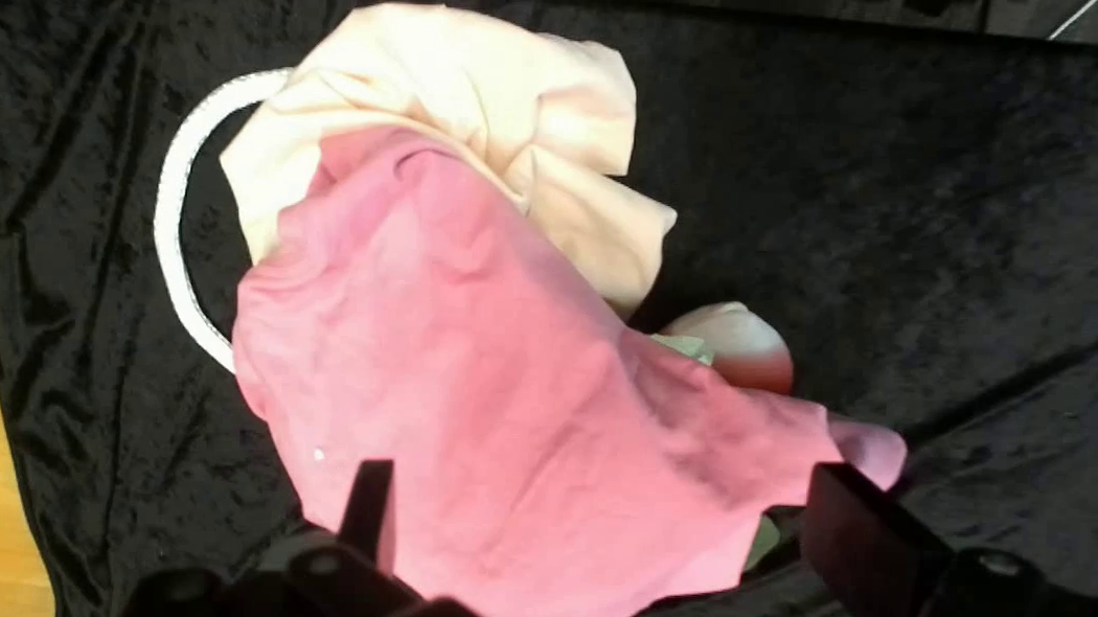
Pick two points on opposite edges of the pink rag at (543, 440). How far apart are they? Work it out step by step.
Real size ≈ 26.4 cm
Edges: (263, 260), (740, 566)
Size in pixels = sqrt((740 - 263)^2 + (566 - 260)^2) = 567 px
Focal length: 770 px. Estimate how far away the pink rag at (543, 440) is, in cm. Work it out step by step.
Distance = focal length * real size / size in pixels = 770 * 26.4 / 567 = 35.9 cm
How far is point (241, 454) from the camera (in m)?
0.53
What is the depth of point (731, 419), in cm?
31.8
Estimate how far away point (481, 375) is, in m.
0.34
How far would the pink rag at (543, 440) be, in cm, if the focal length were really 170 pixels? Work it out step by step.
Distance = focal length * real size / size in pixels = 170 * 26.4 / 567 = 7.9 cm
